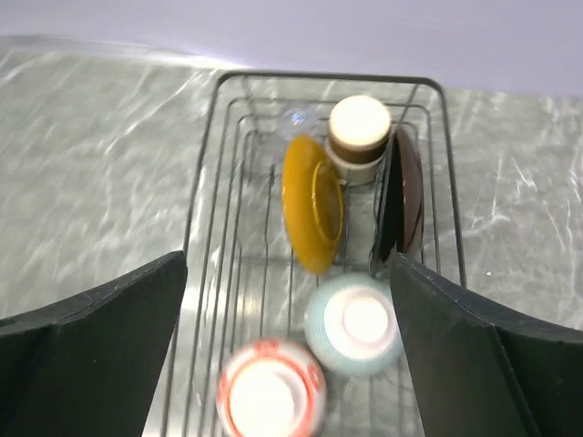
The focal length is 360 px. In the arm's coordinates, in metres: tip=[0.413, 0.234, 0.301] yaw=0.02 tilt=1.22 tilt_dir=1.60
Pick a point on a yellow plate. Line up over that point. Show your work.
Yellow plate: at (311, 186)
Spot straight below the gripper: (303, 314)
Error right in the image: about 0.009 m
Error up in the image: about 0.110 m
Image right, in the arm's axes = (cos(yaw), sin(yaw)) = (cos(0.02), sin(0.02)) = (1.000, 0.020)
Image up, in the arm's axes = (-sin(yaw), cos(yaw)) = (-0.020, 1.000)
Move = error right * image right + error up * image up = 0.009 * (1.000, 0.020) + 0.110 * (-0.020, 1.000) = (0.007, 0.110) m
Goal = tip + move = (0.413, 0.234) + (0.007, 0.110) = (0.420, 0.344) m
Distance to move = sqrt(0.007^2 + 0.110^2) = 0.110 m
Lined up to begin with (within 0.02 m)? 0.110 >= 0.02, so no
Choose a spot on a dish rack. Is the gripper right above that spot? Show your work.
Dish rack: at (251, 286)
Spot straight below the gripper: (303, 314)
Error right in the image: about -0.064 m
Error up in the image: about 0.035 m
Image right, in the arm's axes = (cos(yaw), sin(yaw)) = (cos(0.02), sin(0.02)) = (1.000, 0.020)
Image up, in the arm's axes = (-sin(yaw), cos(yaw)) = (-0.020, 1.000)
Move = error right * image right + error up * image up = -0.064 * (1.000, 0.020) + 0.035 * (-0.020, 1.000) = (-0.065, 0.034) m
Goal = tip + move = (0.413, 0.234) + (-0.065, 0.034) = (0.348, 0.268) m
Distance to move = sqrt((-0.065)^2 + 0.034^2) = 0.073 m
Lined up (within 0.02 m)? 0.073 >= 0.02, so no
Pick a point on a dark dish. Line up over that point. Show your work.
Dark dish: at (402, 209)
Spot straight below the gripper: (303, 314)
Error right in the image: about 0.090 m
Error up in the image: about 0.080 m
Image right, in the arm's axes = (cos(yaw), sin(yaw)) = (cos(0.02), sin(0.02)) = (1.000, 0.020)
Image up, in the arm's axes = (-sin(yaw), cos(yaw)) = (-0.020, 1.000)
Move = error right * image right + error up * image up = 0.090 * (1.000, 0.020) + 0.080 * (-0.020, 1.000) = (0.088, 0.082) m
Goal = tip + move = (0.413, 0.234) + (0.088, 0.082) = (0.501, 0.316) m
Distance to move = sqrt(0.088^2 + 0.082^2) = 0.120 m
Lined up to begin with (within 0.02 m)? 0.120 >= 0.02, so no
